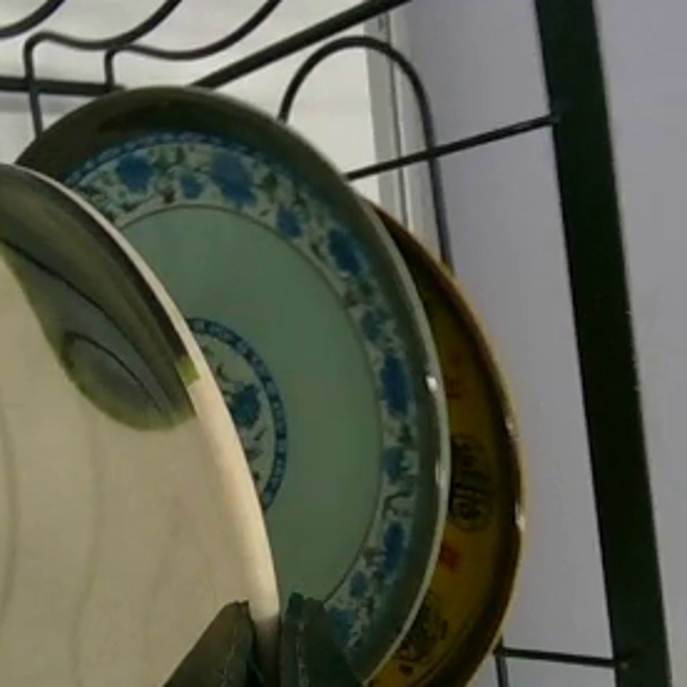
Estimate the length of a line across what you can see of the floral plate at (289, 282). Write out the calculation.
True size ≈ 12.1 cm
Edge pixels: (137, 90), (429, 568)
Apparent size = √((429 − 137)² + (568 − 90)²) = 560 px
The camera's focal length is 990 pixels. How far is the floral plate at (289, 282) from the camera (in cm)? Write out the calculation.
Distance = focal length × true size / apparent size = 990 × 12.1 / 560 = 21.4 cm
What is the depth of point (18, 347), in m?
0.177
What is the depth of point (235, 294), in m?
0.217
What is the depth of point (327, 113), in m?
0.386
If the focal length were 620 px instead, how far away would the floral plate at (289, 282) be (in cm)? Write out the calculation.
Distance = focal length × true size / apparent size = 620 × 12.1 / 560 = 13.4 cm
